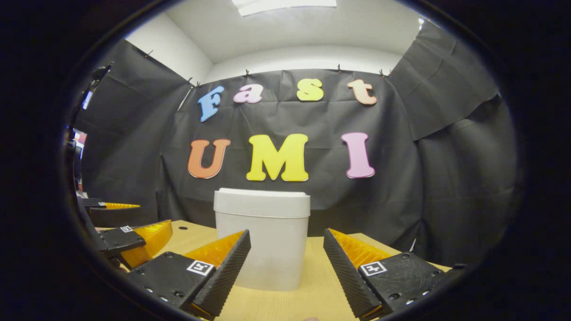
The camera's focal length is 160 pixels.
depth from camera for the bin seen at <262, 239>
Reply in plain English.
Looking through the camera, the bin seen at <262, 239> is about 25.2 cm away.

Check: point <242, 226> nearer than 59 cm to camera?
Yes

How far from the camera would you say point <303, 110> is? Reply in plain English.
The depth of point <303, 110> is 95.0 cm.

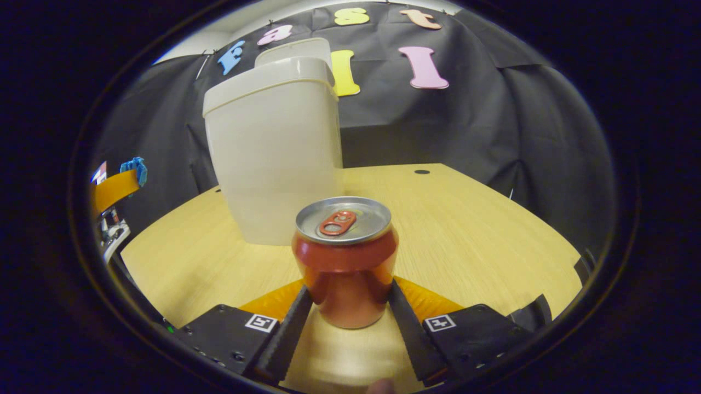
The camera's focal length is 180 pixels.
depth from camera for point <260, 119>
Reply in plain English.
Looking through the camera, point <260, 119> is about 17.3 cm away.

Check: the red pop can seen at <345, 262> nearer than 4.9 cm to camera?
No

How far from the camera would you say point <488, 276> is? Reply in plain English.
The depth of point <488, 276> is 14.5 cm.

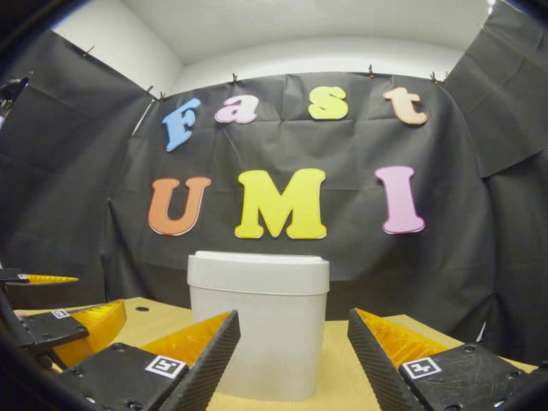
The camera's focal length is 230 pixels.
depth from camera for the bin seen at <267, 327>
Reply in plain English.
Looking through the camera, the bin seen at <267, 327> is about 25.3 cm away.

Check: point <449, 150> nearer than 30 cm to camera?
No

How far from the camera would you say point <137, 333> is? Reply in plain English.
The depth of point <137, 333> is 46.5 cm.

